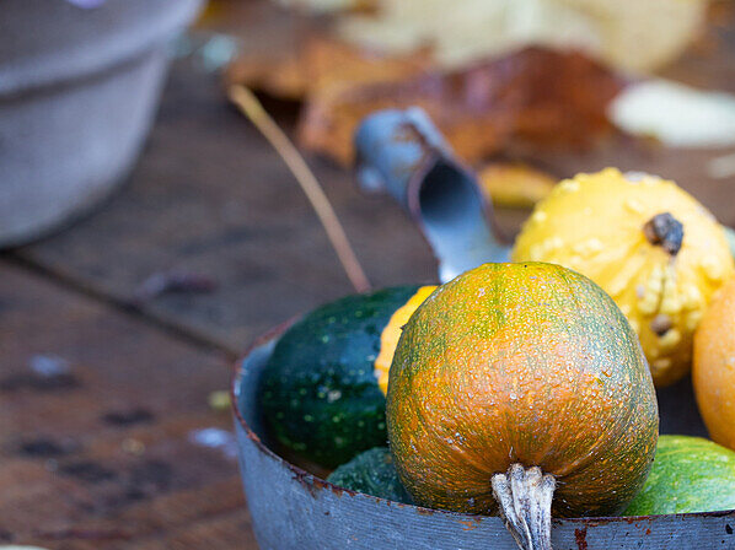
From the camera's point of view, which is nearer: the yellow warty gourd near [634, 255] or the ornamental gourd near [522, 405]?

ornamental gourd

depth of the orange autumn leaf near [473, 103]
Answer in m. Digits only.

1.081

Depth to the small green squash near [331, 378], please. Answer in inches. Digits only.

26.6

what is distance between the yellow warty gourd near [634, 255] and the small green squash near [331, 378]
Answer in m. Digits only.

0.104

